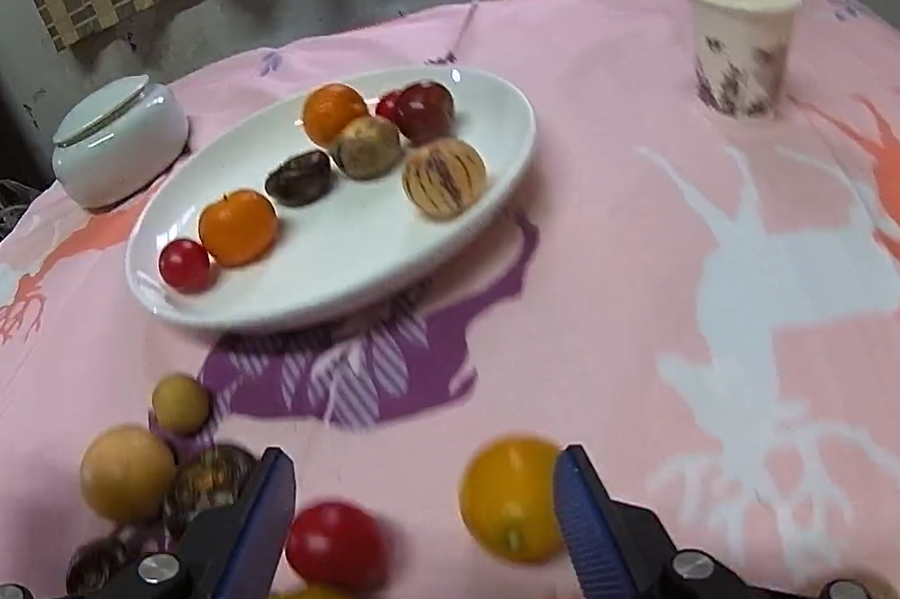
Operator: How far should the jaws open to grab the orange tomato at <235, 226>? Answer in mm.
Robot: approx. 44 millimetres
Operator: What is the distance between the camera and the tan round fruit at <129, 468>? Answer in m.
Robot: approx. 0.198 metres
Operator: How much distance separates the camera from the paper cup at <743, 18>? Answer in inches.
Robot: approx. 9.0 inches
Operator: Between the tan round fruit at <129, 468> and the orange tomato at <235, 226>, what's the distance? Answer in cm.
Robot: approx. 14.4 centimetres
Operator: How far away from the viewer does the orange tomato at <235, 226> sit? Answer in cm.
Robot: approx. 28.8 centimetres
